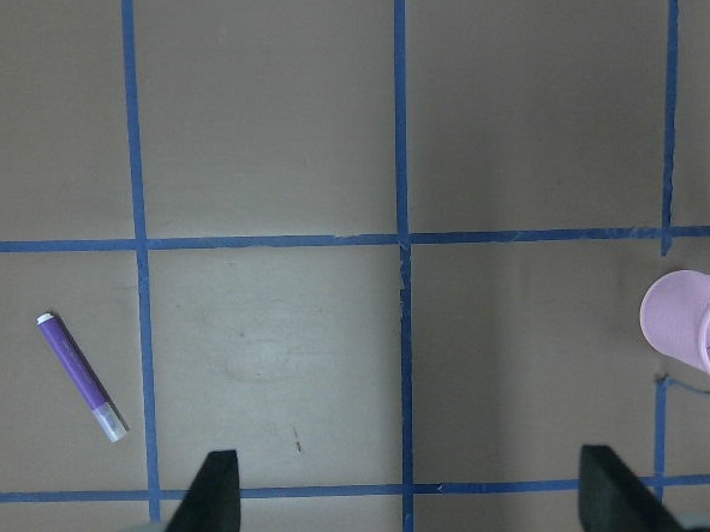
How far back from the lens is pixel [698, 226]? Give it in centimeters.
50.6 cm
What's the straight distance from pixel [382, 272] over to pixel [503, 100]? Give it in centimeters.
18.9 cm
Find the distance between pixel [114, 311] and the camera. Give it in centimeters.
51.8 cm
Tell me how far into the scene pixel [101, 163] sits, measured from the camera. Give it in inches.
19.9 in
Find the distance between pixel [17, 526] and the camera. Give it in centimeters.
53.9 cm
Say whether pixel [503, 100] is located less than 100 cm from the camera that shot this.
yes
